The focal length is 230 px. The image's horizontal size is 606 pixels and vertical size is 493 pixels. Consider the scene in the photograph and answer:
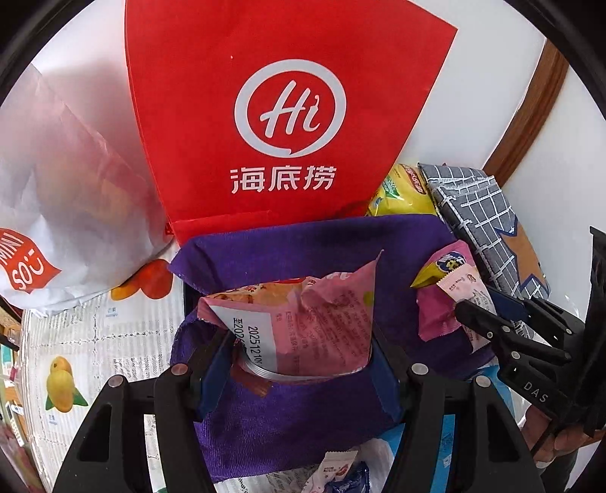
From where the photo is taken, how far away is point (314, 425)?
0.510ft

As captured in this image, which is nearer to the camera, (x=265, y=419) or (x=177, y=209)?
(x=265, y=419)

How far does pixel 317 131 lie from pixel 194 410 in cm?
18.9

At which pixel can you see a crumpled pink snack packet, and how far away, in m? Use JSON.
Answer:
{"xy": [318, 322], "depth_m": 0.092}

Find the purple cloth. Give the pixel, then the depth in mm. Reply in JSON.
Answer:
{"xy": [303, 247], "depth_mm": 249}

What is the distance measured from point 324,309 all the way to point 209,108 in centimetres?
14.4

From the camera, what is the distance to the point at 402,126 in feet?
0.54

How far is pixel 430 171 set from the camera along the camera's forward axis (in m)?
0.31

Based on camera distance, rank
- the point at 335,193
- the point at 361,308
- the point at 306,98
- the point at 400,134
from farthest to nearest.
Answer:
the point at 335,193, the point at 400,134, the point at 306,98, the point at 361,308

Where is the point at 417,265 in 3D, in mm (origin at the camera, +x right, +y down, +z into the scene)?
(150, 2, 267)

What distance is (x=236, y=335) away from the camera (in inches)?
3.66

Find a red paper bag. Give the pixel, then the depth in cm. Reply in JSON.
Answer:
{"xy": [288, 114], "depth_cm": 14.3}

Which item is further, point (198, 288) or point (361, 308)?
point (198, 288)

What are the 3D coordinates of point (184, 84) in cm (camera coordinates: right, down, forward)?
(-7.2, -11.2, 10.0)

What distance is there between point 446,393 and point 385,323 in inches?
6.46

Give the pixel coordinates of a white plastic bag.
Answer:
(68, 182)

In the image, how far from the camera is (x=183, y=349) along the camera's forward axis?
0.15m

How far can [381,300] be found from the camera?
0.775ft

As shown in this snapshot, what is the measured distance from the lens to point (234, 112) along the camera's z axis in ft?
0.43

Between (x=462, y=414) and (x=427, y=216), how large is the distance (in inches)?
11.30

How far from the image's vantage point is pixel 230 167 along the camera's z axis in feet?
0.56
